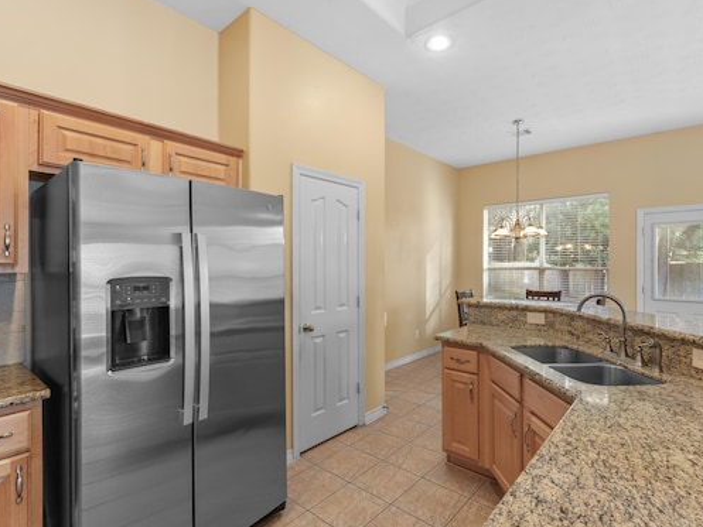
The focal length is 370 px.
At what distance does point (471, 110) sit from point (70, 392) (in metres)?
4.06

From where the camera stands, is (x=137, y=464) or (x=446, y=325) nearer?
(x=137, y=464)

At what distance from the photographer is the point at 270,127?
104 inches

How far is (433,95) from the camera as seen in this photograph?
3.66 m

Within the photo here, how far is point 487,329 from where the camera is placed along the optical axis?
2728 mm

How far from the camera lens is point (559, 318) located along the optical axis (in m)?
2.42

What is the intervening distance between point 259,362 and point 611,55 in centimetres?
350

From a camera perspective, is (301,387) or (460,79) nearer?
(301,387)

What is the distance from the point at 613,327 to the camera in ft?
6.32

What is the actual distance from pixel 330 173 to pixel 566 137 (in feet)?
11.6

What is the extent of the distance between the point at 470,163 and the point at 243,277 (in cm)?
507

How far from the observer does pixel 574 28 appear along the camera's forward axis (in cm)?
252

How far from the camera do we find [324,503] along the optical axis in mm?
2193

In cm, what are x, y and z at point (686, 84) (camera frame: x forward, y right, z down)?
(315, 313, -168)

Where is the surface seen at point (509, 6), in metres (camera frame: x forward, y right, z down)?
(2.33, 1.04, -1.68)

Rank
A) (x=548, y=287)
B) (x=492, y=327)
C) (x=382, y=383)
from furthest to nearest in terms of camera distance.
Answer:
(x=548, y=287)
(x=382, y=383)
(x=492, y=327)

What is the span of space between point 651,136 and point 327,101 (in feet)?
13.8

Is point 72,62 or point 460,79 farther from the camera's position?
point 460,79

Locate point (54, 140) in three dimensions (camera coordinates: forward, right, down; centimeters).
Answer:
(189, -137, -57)

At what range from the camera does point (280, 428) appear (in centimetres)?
208

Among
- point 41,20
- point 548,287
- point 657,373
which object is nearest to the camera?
point 657,373

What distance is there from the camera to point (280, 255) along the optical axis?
2.09 metres

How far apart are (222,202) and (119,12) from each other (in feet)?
5.09
